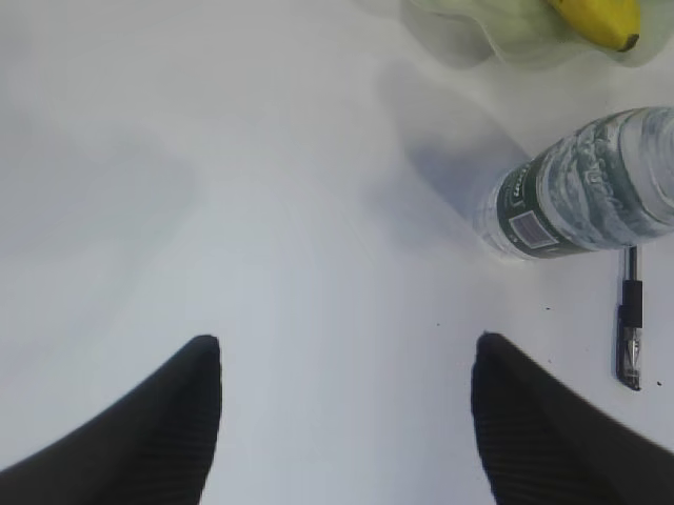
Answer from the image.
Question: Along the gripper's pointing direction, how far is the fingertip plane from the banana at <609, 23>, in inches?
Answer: 9.3

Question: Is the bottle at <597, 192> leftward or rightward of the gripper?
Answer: right

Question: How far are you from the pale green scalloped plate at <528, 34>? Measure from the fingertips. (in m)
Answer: 0.316

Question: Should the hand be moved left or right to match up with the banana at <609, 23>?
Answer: right

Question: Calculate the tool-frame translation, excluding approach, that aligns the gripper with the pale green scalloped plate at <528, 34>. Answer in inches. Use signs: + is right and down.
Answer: 5.0, -2.9

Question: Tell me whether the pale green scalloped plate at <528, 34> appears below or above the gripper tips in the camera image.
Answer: above

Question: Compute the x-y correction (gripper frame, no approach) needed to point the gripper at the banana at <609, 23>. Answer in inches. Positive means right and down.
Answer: 6.2, -3.1

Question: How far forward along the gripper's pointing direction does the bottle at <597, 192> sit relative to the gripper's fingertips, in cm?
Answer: 11.0

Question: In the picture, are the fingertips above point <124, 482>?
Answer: yes

